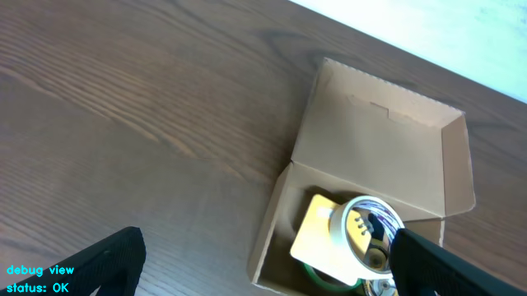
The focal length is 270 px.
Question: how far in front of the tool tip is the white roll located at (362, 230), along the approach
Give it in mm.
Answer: Around 147 mm to go.

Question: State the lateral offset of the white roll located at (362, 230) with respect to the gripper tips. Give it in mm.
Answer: Approximately 104 mm to the right.

